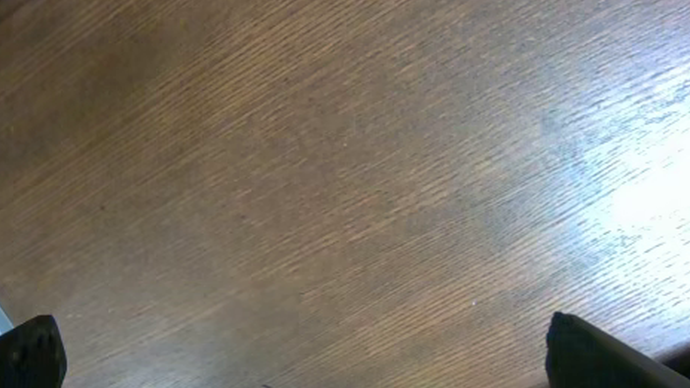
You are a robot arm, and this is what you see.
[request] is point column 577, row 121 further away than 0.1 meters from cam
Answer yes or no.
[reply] yes
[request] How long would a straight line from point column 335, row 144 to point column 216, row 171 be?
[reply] 0.060 meters
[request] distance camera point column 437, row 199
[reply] 0.237 meters
